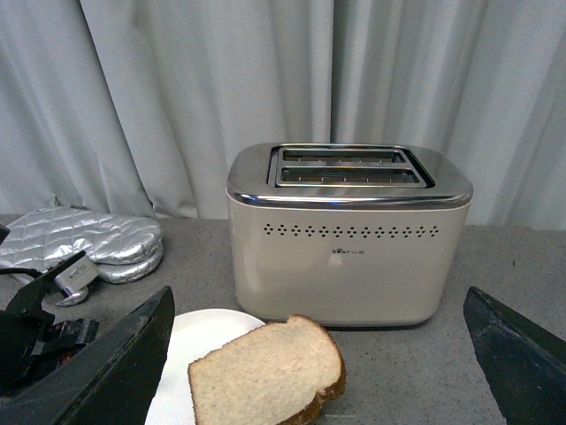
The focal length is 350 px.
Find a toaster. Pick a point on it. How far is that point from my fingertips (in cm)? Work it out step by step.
Where the fingertips would meet: pixel (310, 295), depth ≈ 10.0 cm
Toaster: pixel (347, 230), depth ≈ 34.3 cm
Forward = object depth - fingertip depth = 34.3 - 10.0 = 24.3 cm
Right of the fingertips ≈ 5.4 cm
Down from the fingertips ≈ -0.9 cm
Distance = sqrt(forward^2 + right^2 + down^2) = sqrt(24.3^2 + 5.4^2 + (-0.9)^2) = 24.9 cm
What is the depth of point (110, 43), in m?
0.468
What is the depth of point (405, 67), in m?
0.543
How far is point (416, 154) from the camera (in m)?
0.431
